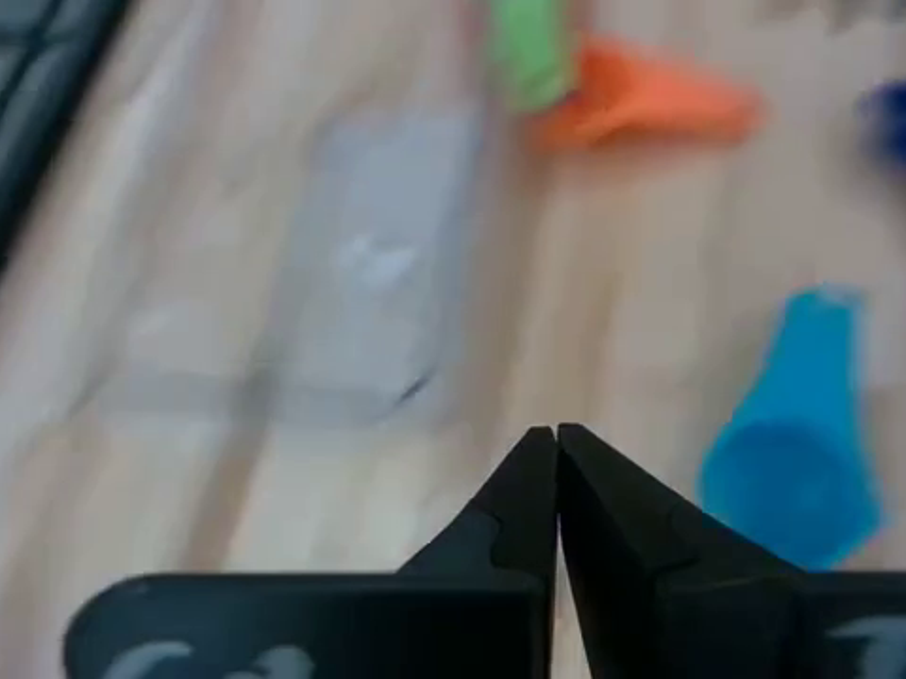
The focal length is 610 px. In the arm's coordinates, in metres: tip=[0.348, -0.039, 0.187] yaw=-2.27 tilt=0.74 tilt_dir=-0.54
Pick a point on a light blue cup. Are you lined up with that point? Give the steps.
Light blue cup: pixel (786, 472)
Going straight down, the gripper lands at: (581, 535)
Gap right in the image ≈ 0.090 m
Gap up in the image ≈ 0.022 m
Image right, in the arm's axes = (cos(yaw), sin(yaw)) = (cos(-2.27), sin(-2.27)) = (-0.644, -0.765)
Image up, in the arm's axes = (-sin(yaw), cos(yaw)) = (0.765, -0.644)
Move = gap right × image right + gap up × image up = 0.090 × (-0.644, -0.765) + 0.022 × (0.765, -0.644) = (-0.041, -0.083) m
Target = tip + move = (0.348, -0.039) + (-0.041, -0.083) = (0.307, -0.122) m
Distance to move = √((-0.041)² + (-0.083)²) = 0.093 m
Lined up (within 0.02 m)? 0.093 ≥ 0.02, so no
